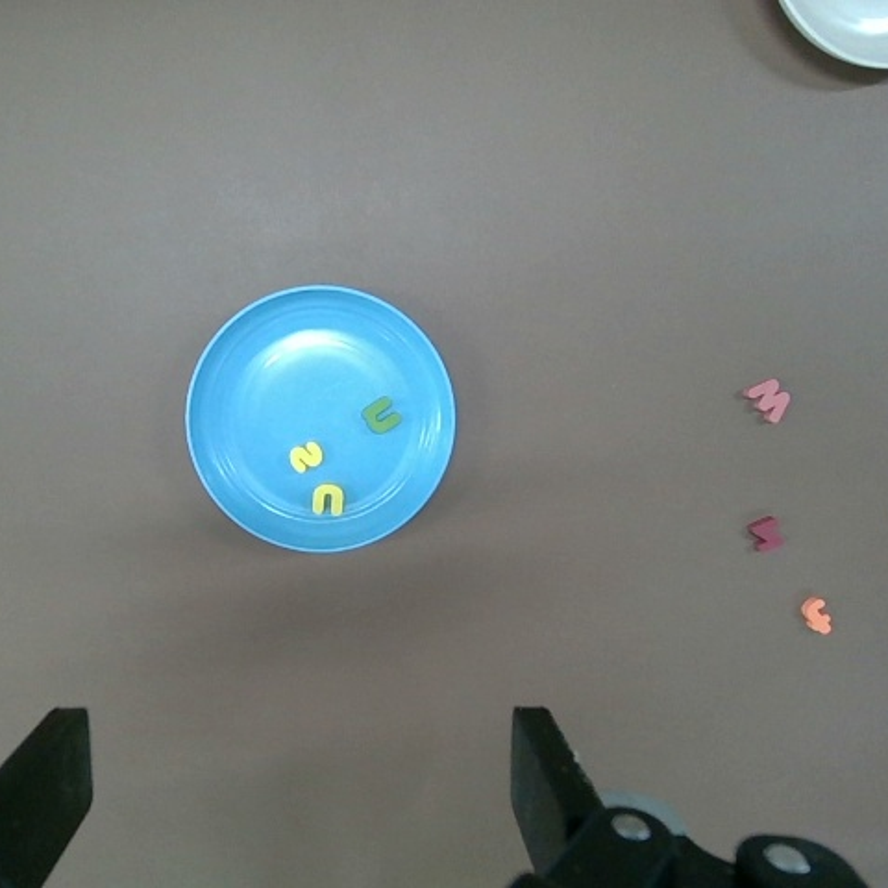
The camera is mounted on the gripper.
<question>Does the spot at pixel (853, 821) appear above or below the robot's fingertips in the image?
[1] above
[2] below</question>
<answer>[2] below</answer>
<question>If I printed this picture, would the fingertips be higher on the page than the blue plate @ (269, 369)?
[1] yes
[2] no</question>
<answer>[2] no</answer>
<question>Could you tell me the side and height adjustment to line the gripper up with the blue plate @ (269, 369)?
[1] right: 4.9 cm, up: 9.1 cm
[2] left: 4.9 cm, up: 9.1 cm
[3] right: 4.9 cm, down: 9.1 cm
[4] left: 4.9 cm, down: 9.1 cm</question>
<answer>[2] left: 4.9 cm, up: 9.1 cm</answer>
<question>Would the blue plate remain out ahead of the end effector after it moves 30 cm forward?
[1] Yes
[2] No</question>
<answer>[1] Yes</answer>
